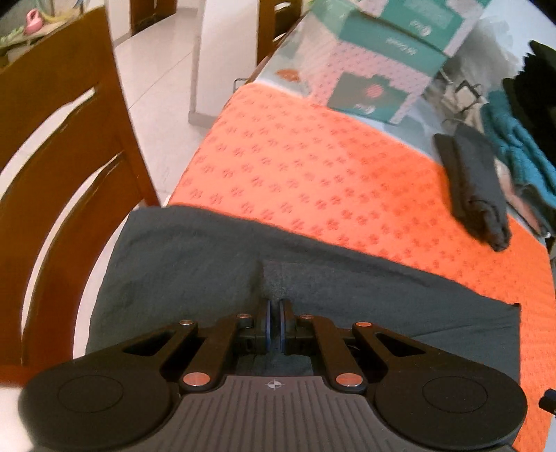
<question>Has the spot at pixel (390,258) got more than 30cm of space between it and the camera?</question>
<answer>No.</answer>
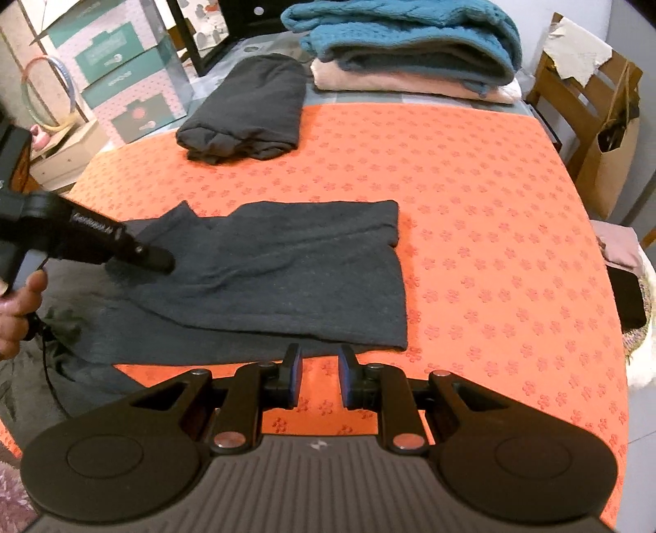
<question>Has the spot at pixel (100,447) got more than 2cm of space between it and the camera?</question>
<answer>Yes.</answer>
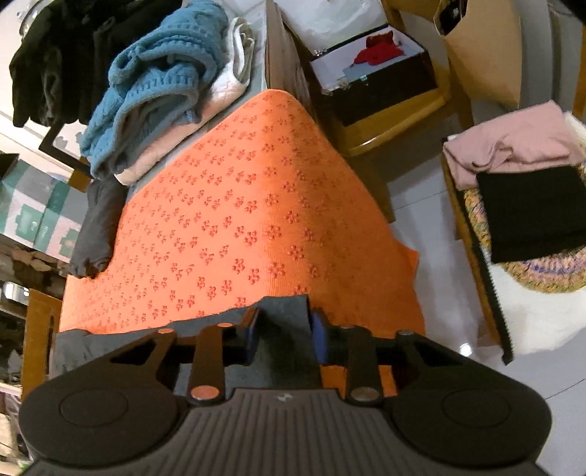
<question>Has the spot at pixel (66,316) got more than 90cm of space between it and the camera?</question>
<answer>No.</answer>
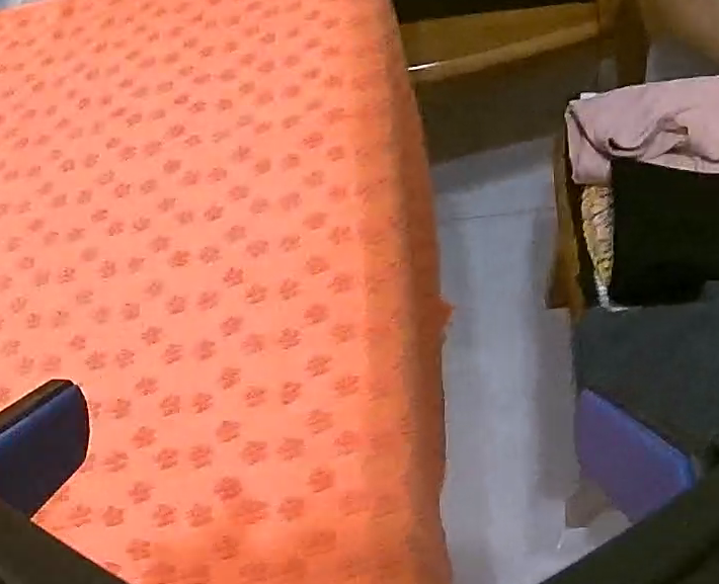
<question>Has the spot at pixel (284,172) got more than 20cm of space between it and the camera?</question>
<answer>Yes.</answer>
